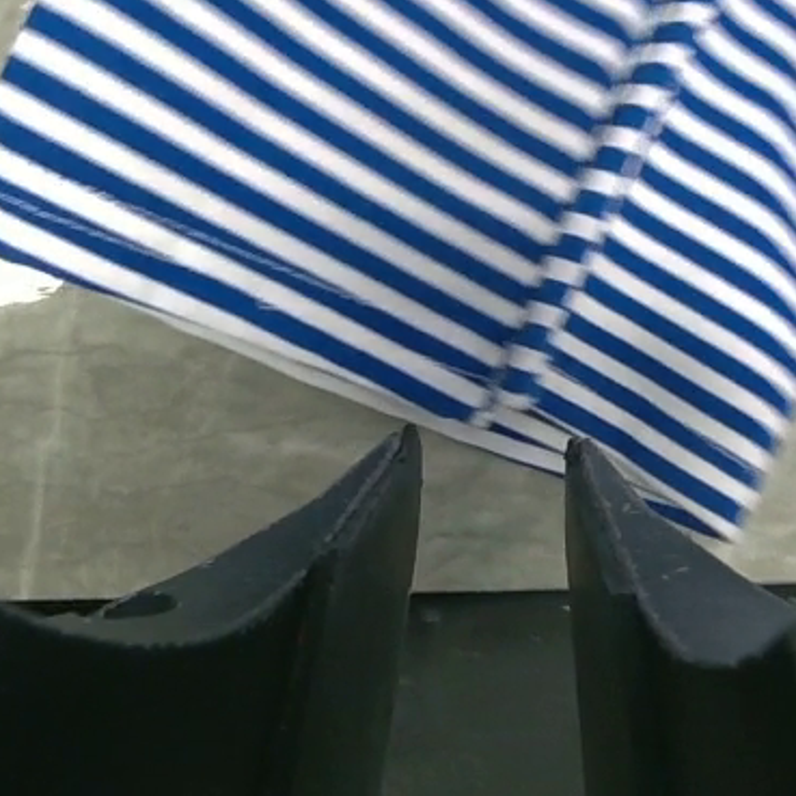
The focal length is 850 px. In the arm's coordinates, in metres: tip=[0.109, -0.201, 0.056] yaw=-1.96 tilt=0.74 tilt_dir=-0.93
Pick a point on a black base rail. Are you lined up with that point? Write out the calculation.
Black base rail: at (661, 715)
Going straight down, the gripper lands at: (415, 385)
Offset right in the picture: about -0.027 m, ignoring height (the point only appears right of the landing spot because of the viewpoint)
Offset up in the picture: about 0.022 m, ignoring height (the point only appears below the landing spot because of the viewpoint)
Picture right, in the arm's axes = (cos(yaw), sin(yaw)) = (cos(-1.96), sin(-1.96)) = (-0.379, -0.925)
Picture up, in the arm's axes = (-sin(yaw), cos(yaw)) = (0.925, -0.379)
Move = offset right * picture right + offset up * picture up = -0.027 * (-0.379, -0.925) + 0.022 * (0.925, -0.379) = (0.031, 0.017) m
Target = tip + move = (0.109, -0.201) + (0.031, 0.017) = (0.140, -0.184) m
Distance to move = sqrt(0.031^2 + 0.017^2) = 0.035 m
Lined up (within 0.02 m)? 0.035 >= 0.02, so no
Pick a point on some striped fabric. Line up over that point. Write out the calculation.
Striped fabric: at (531, 139)
Going straight down, the gripper lands at: (415, 385)
Offset right in the picture: about 0.027 m
Offset up in the picture: about 0.053 m
Picture right, in the arm's axes = (cos(yaw), sin(yaw)) = (cos(-1.96), sin(-1.96)) = (-0.379, -0.925)
Picture up, in the arm's axes = (-sin(yaw), cos(yaw)) = (0.925, -0.379)
Move = offset right * picture right + offset up * picture up = 0.027 * (-0.379, -0.925) + 0.053 * (0.925, -0.379) = (0.039, -0.045) m
Target = tip + move = (0.109, -0.201) + (0.039, -0.045) = (0.148, -0.246) m
Distance to move = sqrt(0.039^2 + (-0.045)^2) = 0.060 m
Lined up to begin with (within 0.02 m)? 0.060 >= 0.02, so no
